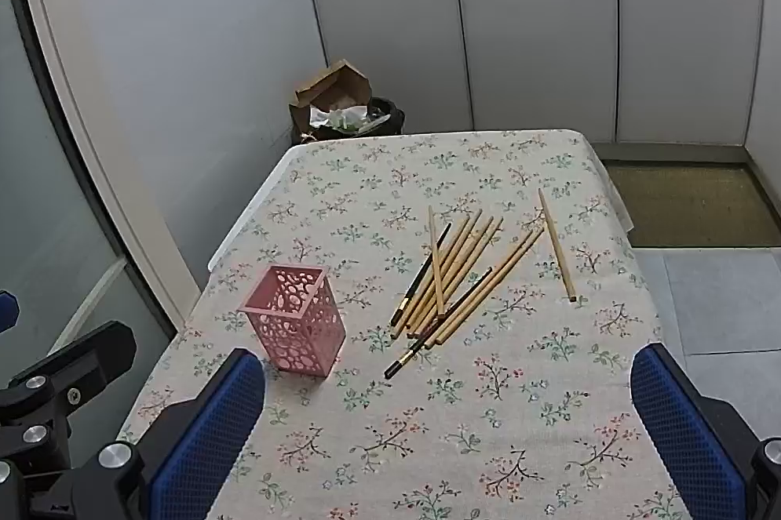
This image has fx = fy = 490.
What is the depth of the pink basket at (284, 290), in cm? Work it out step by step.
Actual size ≈ 12.8 cm
Edge pixels: (275, 265), (311, 375)
Size in the image = √((311 − 275)² + (375 − 265)²) = 116 px
Distance from the camera = focal length × actual size ÷ size in the image = 490 × 12.8 ÷ 116 = 54.1 cm
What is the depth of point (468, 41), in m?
1.208
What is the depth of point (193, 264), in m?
0.807
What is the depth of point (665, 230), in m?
1.111
